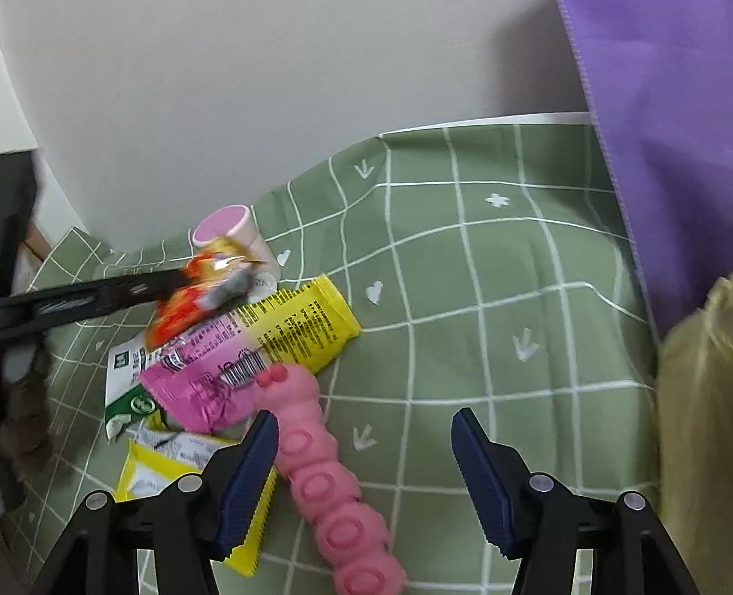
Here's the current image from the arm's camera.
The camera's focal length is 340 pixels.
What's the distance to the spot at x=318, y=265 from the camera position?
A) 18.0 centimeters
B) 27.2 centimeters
B

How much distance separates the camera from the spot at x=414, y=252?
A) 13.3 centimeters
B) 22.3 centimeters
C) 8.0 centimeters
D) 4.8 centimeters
B

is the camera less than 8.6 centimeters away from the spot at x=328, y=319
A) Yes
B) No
B

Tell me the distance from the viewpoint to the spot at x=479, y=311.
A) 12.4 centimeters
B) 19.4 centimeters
B

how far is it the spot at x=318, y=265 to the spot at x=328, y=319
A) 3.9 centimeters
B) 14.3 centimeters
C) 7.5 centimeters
C

